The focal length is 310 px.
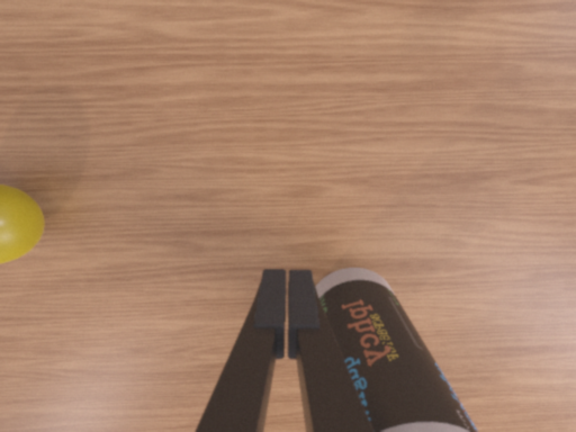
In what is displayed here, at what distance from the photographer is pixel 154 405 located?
9.47 inches

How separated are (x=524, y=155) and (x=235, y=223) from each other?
0.576ft

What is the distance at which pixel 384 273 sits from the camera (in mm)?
207

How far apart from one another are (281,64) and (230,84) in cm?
2.9

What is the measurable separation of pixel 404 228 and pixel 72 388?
0.870ft

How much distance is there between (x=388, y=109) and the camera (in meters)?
0.17

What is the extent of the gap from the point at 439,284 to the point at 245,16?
0.650 ft

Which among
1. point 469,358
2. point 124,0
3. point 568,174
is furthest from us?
point 469,358

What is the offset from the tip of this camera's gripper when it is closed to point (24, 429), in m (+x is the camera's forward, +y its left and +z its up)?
(0.116, 0.207, -0.140)

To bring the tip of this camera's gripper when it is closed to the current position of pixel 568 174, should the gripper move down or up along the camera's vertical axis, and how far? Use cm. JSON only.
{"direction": "up", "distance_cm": 5.2}

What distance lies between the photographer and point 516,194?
0.19 m

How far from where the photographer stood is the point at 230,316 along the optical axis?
0.21 metres

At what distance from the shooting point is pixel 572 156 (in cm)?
18.4

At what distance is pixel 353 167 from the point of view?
0.599ft

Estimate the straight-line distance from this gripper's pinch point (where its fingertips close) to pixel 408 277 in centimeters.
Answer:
11.4

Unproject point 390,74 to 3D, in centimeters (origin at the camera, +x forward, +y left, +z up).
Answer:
(16.6, -5.5, 7.5)

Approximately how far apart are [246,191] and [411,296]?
132 mm

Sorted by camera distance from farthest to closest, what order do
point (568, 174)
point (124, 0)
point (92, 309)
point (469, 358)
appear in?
point (469, 358) → point (92, 309) → point (568, 174) → point (124, 0)

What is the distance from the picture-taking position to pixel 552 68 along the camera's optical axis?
0.17 metres

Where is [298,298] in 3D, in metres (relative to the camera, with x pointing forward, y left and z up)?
(0.107, -0.004, -0.028)

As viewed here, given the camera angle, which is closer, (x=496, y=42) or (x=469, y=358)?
(x=496, y=42)

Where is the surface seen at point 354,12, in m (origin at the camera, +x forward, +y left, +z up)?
(0.156, -0.033, 0.102)

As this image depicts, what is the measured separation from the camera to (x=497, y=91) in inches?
6.72

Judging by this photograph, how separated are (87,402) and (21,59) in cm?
23.5

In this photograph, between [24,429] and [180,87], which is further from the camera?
[24,429]

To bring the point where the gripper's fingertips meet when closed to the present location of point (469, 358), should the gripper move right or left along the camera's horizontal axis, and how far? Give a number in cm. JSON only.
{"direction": "right", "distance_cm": 13.6}
